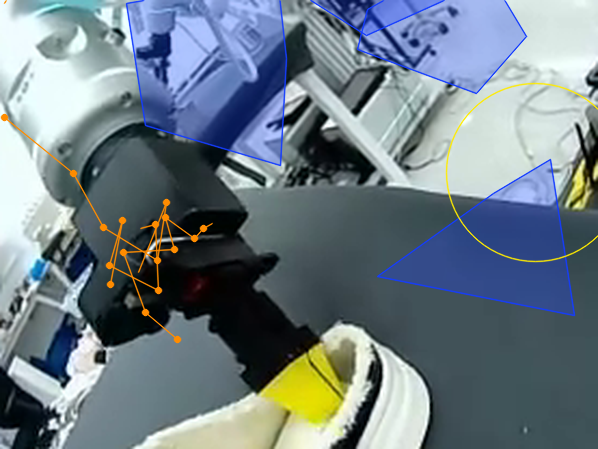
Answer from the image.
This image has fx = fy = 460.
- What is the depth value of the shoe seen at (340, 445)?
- That's 185 mm.
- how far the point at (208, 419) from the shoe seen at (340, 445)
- Straight line: 73 mm.
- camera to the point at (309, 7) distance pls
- 1820 mm or so.
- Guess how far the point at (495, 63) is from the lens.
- Estimated at 1906 mm.
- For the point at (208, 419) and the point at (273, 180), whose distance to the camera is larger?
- I think the point at (273, 180).
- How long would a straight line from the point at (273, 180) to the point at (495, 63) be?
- About 1242 mm, straight-line.
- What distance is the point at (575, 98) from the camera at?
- Somewhere near 1399 mm.
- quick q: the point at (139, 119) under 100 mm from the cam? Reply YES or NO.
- NO
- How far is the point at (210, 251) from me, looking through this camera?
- 231 mm.
